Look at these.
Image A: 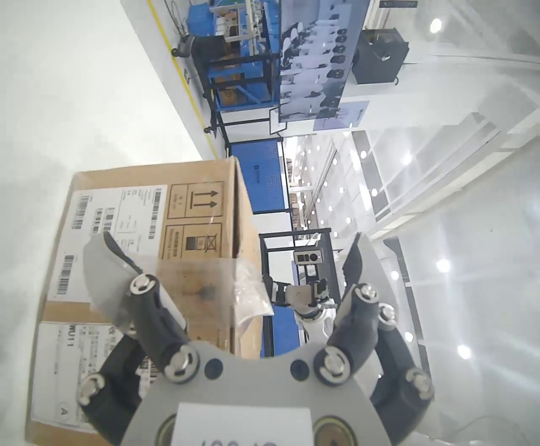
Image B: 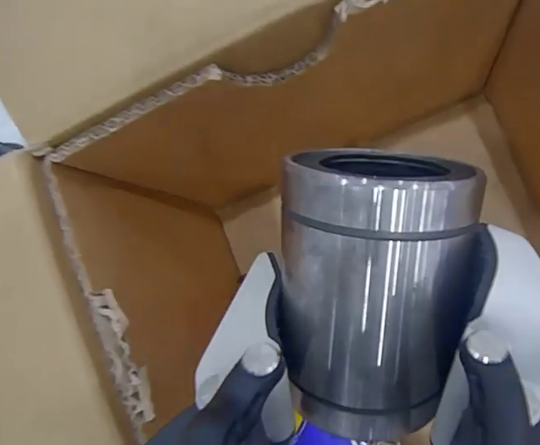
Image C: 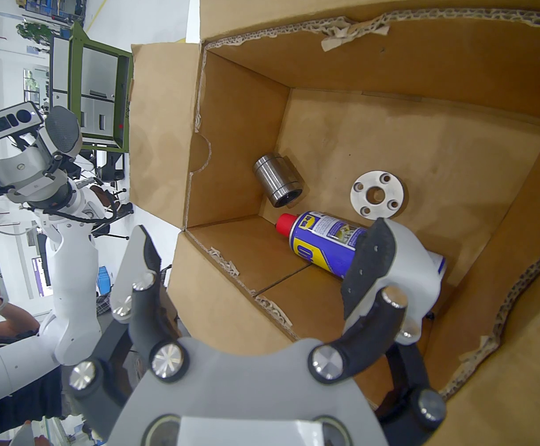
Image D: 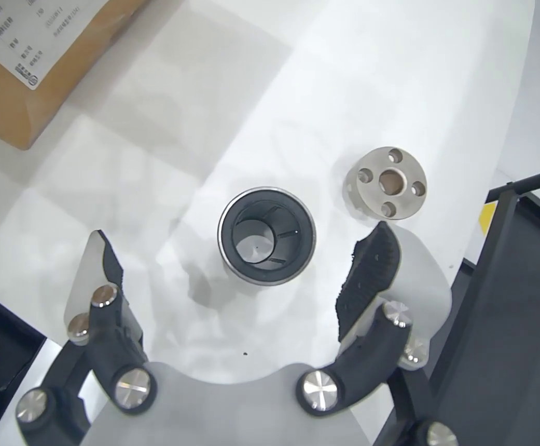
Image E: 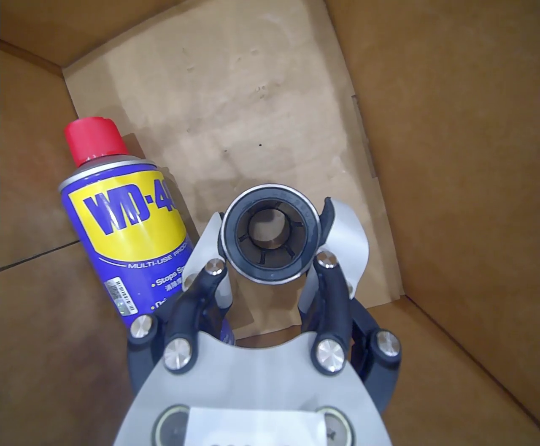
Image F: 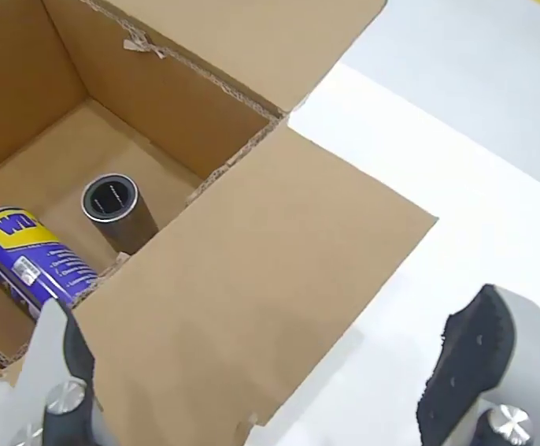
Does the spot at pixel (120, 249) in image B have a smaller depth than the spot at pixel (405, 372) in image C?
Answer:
Nope.
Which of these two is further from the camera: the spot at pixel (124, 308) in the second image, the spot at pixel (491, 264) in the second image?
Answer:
spot at pixel (124, 308) in the second image
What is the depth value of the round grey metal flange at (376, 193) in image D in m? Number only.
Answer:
0.19
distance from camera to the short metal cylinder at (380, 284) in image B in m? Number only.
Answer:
0.08
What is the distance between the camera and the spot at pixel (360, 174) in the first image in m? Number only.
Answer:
4.92
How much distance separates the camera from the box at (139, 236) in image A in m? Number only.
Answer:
0.16
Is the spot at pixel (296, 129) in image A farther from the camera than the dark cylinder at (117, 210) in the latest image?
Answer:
Yep.
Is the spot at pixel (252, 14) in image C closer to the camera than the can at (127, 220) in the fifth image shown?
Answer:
Nope.
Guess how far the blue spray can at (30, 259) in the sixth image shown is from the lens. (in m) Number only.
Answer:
0.31
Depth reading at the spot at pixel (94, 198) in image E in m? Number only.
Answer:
0.11
